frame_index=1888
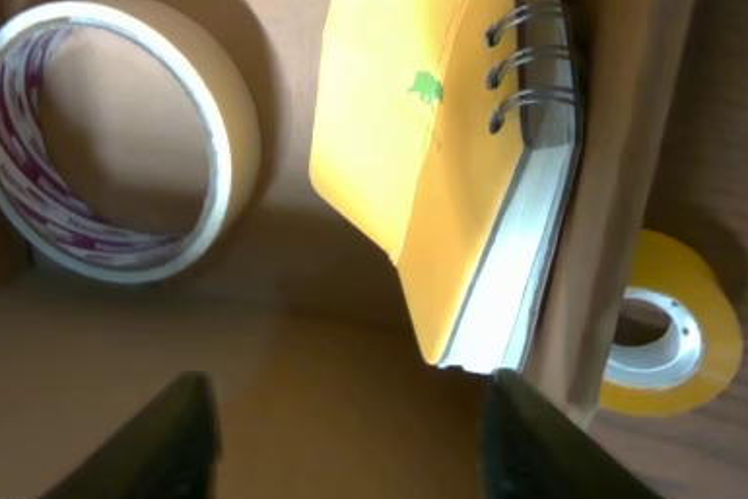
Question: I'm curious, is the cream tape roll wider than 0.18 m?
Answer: No.

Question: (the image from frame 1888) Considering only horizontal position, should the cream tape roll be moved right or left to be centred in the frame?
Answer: right

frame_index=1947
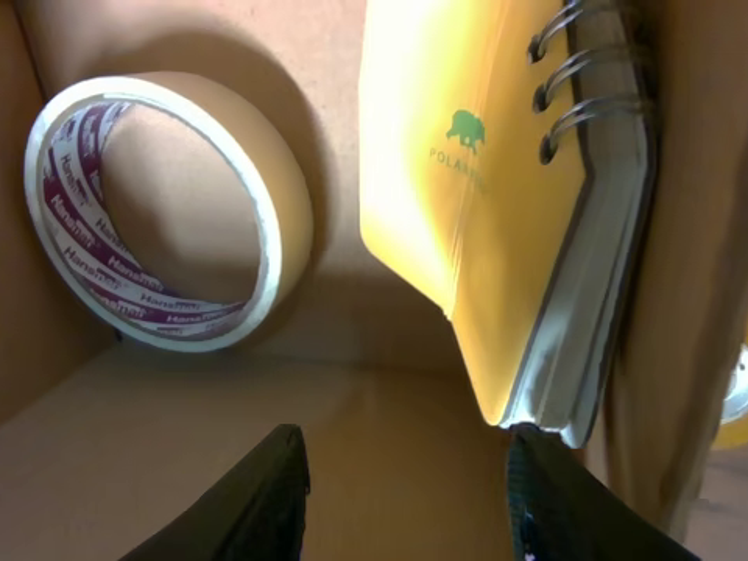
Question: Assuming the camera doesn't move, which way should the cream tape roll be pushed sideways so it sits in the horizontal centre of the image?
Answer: right

